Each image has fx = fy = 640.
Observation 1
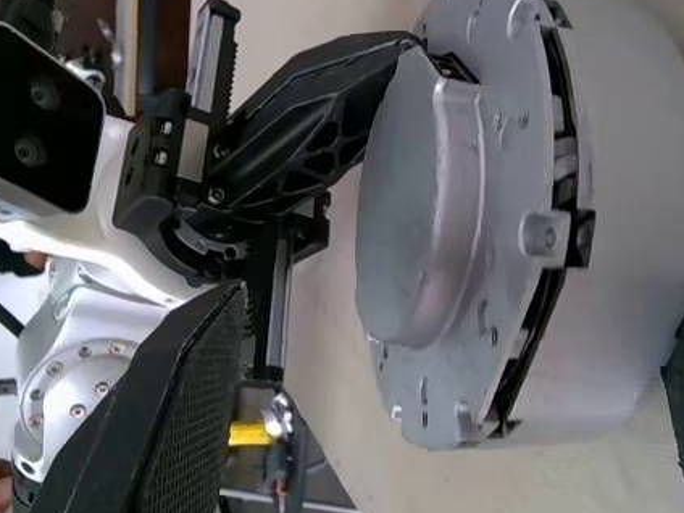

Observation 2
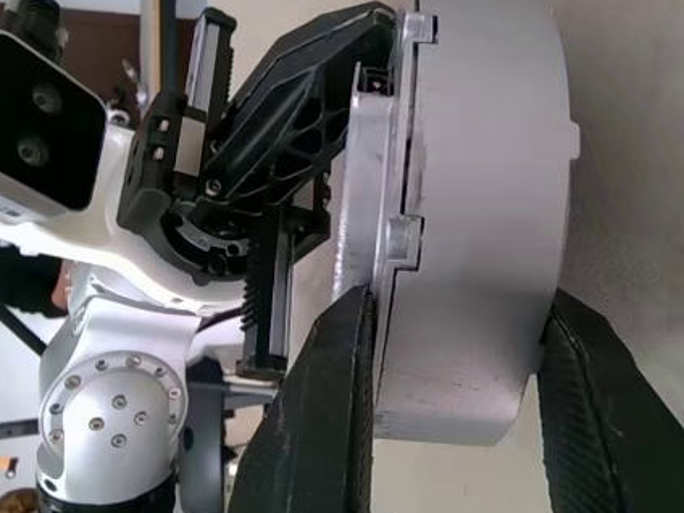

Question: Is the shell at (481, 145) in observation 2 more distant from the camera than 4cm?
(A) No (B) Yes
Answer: B

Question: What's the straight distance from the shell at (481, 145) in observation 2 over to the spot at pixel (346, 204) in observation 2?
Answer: 2.4cm

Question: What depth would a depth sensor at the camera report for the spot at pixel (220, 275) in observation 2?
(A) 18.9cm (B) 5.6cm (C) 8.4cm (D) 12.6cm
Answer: A

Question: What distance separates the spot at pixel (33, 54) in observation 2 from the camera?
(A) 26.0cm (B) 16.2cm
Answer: B

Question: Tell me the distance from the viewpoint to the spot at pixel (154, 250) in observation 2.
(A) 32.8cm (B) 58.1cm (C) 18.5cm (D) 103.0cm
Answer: C

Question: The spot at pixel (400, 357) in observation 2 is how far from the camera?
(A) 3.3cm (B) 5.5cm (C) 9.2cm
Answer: C

